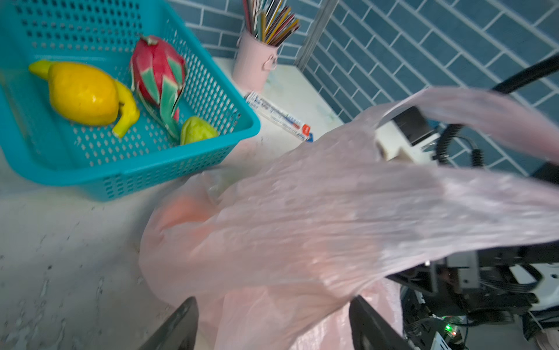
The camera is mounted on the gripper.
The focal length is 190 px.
Input: If the yellow round fruit at (82, 88) and the green fruit at (198, 130) traded places in a tray, with the green fruit at (198, 130) moving to where the yellow round fruit at (82, 88) is, which way in the image would the green fruit at (198, 130) move, left or right?
A: left
B: right
Output: A
Input: Which way do you tap the yellow round fruit at (82, 88), left or right in this view, to open the gap between it and the green fruit at (198, 130)?
A: left
B: right
Output: A
